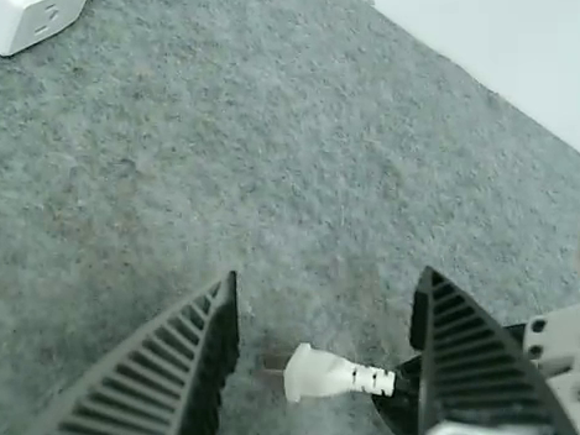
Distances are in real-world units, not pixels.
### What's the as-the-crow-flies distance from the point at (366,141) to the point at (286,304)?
approx. 10.9 cm

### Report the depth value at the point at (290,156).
approx. 25.8 cm

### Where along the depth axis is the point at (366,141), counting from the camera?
approx. 29.4 cm

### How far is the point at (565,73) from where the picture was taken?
approx. 42.9 cm

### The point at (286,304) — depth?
approx. 22.7 cm

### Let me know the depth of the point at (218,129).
approx. 23.8 cm

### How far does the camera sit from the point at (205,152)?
approx. 22.9 cm

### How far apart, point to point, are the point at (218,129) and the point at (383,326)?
approx. 11.6 cm

